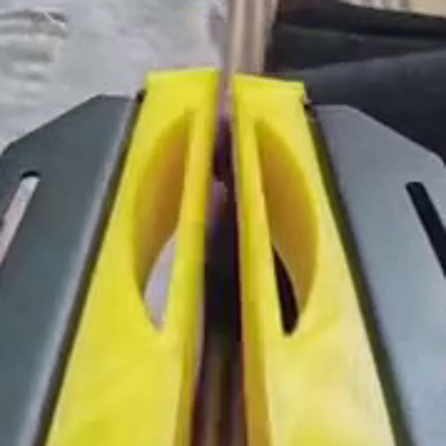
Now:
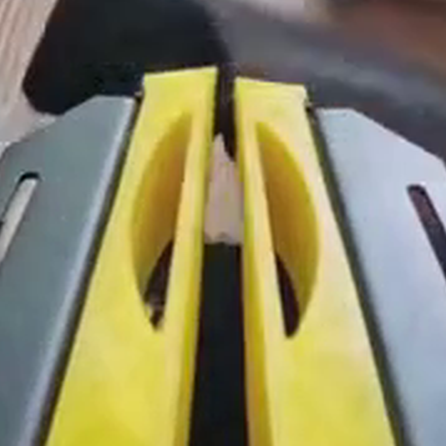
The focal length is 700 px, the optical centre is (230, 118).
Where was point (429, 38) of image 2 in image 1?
out of view
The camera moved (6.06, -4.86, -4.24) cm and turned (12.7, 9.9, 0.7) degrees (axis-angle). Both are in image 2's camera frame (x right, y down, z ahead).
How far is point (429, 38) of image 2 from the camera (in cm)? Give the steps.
Same point in image 1: out of view, so can't triangulate
Estimated depth: about 69.4 cm
